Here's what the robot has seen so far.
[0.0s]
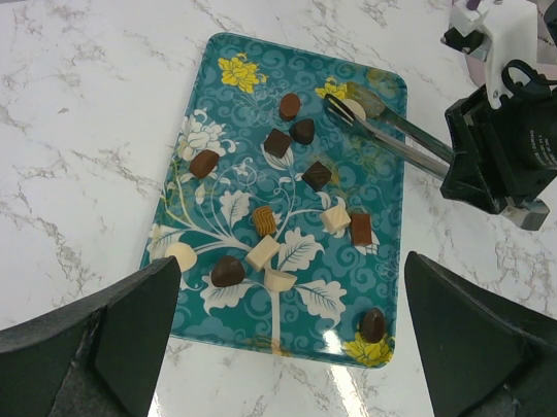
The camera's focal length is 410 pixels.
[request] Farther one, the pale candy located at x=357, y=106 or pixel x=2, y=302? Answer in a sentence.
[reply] The pale candy located at x=357, y=106, it's more distant.
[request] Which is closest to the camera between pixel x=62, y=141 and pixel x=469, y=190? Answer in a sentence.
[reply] Pixel x=469, y=190 is in front.
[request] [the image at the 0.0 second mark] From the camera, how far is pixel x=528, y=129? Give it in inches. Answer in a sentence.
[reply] I'd estimate 11.2 inches.
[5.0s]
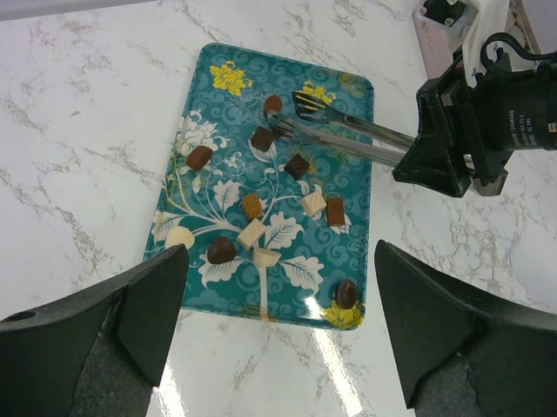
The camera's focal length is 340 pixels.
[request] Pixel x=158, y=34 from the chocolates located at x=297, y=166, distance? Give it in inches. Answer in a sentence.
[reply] It's about 11.6 inches.
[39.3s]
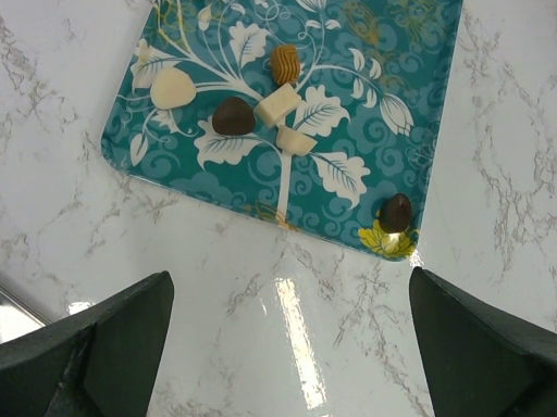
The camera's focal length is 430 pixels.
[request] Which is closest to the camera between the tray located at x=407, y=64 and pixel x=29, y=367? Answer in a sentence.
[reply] It's pixel x=29, y=367.
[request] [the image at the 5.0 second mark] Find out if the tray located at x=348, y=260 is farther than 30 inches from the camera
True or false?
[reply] False
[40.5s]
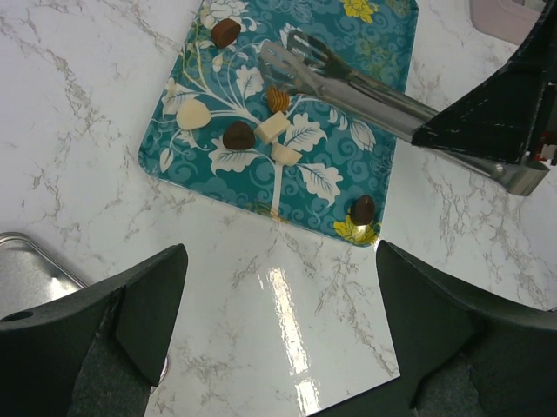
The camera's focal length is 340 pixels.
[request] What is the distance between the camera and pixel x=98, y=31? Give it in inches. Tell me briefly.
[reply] About 13.7 inches.
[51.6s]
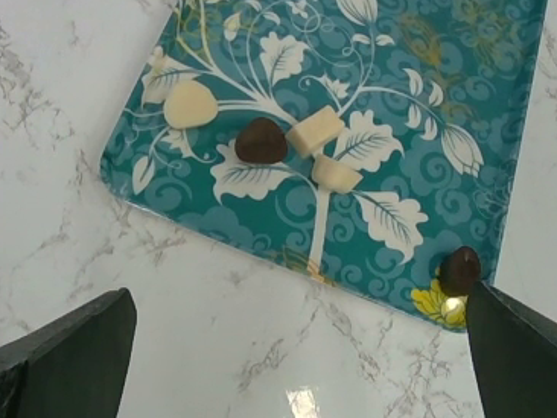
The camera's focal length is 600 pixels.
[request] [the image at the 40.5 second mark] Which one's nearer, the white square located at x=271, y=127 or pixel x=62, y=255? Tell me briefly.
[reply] Pixel x=62, y=255, it seems.
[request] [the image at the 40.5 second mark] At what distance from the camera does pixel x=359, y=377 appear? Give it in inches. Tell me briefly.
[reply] 14.0 inches or so.
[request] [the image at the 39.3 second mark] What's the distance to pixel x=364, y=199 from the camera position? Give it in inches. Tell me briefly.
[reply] Approximately 14.6 inches.
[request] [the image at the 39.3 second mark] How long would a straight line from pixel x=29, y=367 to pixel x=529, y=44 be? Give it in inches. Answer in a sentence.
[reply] It comes to 21.7 inches.
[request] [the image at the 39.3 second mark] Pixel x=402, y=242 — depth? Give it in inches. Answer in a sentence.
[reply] That's 14.5 inches.
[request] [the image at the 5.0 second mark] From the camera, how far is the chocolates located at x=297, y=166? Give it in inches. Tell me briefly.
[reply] Somewhere near 17.7 inches.
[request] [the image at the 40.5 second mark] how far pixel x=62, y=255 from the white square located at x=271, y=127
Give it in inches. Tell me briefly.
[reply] approx 9.2 inches
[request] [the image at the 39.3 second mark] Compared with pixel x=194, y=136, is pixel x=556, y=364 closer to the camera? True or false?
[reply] True
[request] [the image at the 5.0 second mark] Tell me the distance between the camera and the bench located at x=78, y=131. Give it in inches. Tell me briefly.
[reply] About 17.1 inches.
